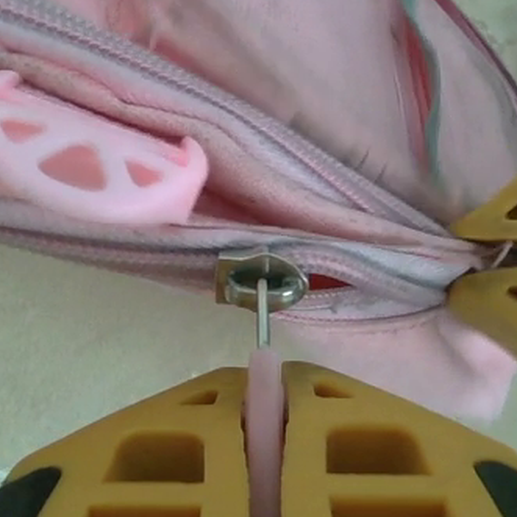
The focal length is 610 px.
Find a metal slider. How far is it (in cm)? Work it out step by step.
Pixel: (260, 278)
Edge pixels: (217, 261), (280, 308)
Apparent size = √((280 - 217)² + (308 - 261)²) = 79 px
Physical size ≈ 1.1 cm
Distance = focal length · physical size / apparent size = 610 · 1.1 / 79 = 8.5 cm
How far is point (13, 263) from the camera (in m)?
0.22
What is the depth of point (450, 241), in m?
0.12
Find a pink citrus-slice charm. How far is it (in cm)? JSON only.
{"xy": [83, 150], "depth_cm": 8.4}
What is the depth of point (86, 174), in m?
0.08
